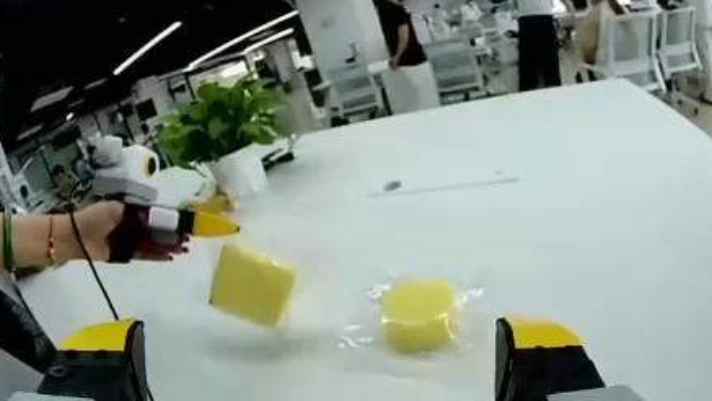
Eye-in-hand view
Quick one: the potted plant or the small yellow silicone block at x=250, y=284, which is farther out from the camera? Return JSON.
Answer:
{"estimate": "potted plant"}
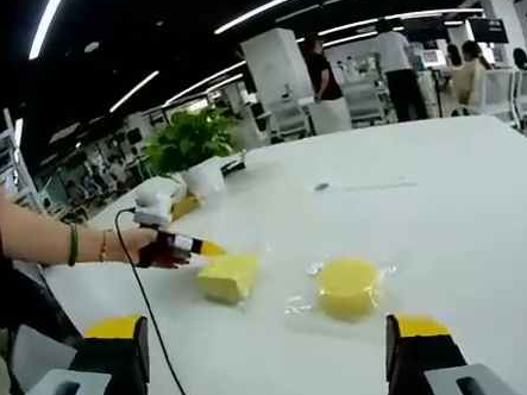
Quick one: the potted plant or the small yellow silicone block at x=226, y=277, which is farther out from the camera? Return JSON.
Answer:
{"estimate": "potted plant"}
